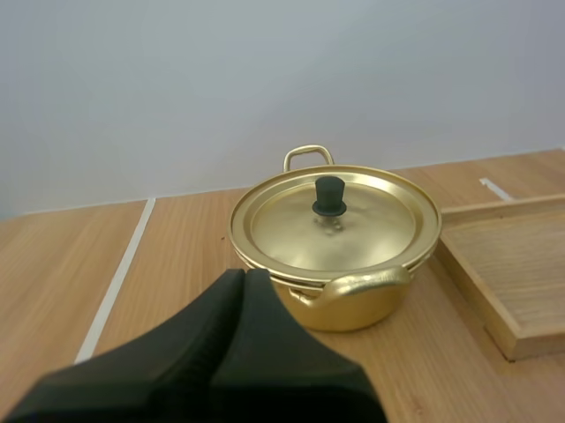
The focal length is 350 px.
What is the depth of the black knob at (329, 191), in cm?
28.0
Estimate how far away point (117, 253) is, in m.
0.391
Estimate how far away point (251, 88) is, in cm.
42.1
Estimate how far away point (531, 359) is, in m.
0.240
